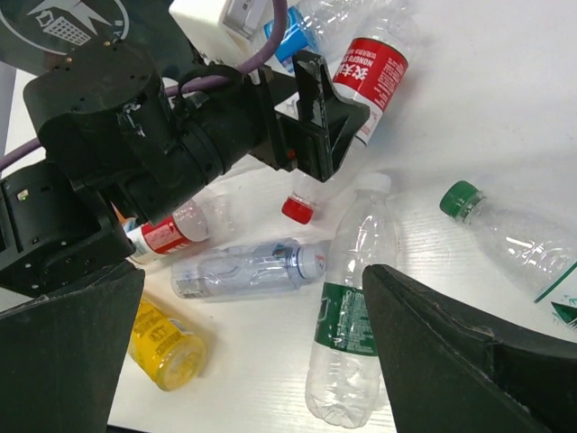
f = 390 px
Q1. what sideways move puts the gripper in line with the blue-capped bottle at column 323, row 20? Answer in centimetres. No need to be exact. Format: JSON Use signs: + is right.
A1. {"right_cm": 7}

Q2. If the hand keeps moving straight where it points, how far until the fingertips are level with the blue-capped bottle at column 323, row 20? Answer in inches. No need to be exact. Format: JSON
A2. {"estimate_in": 14}

